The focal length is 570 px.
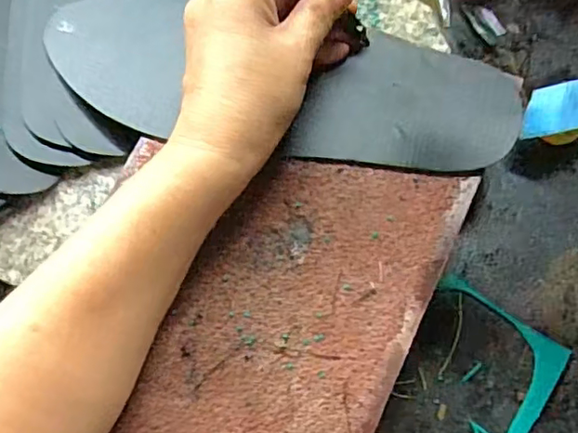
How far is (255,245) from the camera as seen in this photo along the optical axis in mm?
303

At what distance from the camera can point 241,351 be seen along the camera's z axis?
0.925ft

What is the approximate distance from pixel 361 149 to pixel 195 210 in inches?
4.23

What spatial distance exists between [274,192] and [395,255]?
0.072 metres

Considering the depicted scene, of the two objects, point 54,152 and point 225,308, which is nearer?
point 225,308

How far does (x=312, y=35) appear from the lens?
11.28 inches

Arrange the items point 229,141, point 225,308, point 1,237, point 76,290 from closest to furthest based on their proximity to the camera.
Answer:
1. point 76,290
2. point 229,141
3. point 225,308
4. point 1,237

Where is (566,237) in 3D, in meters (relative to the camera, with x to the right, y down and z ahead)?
(0.159, 0.013, 0.342)

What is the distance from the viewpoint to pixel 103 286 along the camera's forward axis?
0.781 ft

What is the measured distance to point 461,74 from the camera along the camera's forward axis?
0.333 metres

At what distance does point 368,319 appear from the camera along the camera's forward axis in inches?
11.27

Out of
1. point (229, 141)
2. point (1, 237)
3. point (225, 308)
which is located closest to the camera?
point (229, 141)

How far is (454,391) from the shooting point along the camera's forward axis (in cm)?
31.0

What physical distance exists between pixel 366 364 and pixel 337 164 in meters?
0.109

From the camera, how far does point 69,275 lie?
0.777ft

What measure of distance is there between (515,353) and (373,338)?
3.53 inches

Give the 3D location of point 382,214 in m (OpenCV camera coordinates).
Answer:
(0.049, -0.001, 0.306)

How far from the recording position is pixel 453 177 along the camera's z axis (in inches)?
12.31

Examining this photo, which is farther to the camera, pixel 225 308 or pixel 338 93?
pixel 338 93

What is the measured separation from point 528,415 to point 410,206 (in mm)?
126

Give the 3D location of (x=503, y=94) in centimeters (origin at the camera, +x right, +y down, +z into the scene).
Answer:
(11.5, -6.5, 32.5)

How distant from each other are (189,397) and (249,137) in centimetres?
13.0

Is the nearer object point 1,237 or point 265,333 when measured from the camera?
point 265,333
